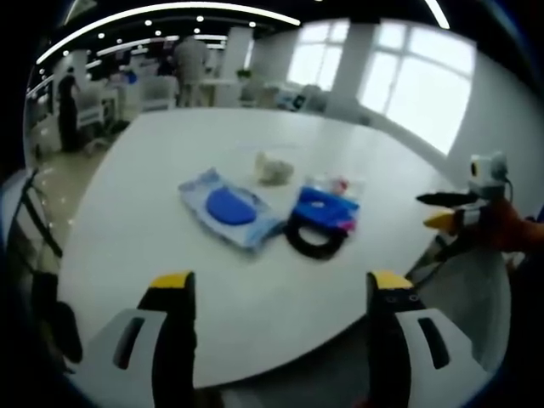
From where the picture was taken, the point at (306, 73) is about 3.263 metres away.
In camera coordinates, the point at (149, 155) has a depth of 0.422 metres.
A string stretched from the point at (306, 73) to the point at (141, 253) would measure 4.282 metres.
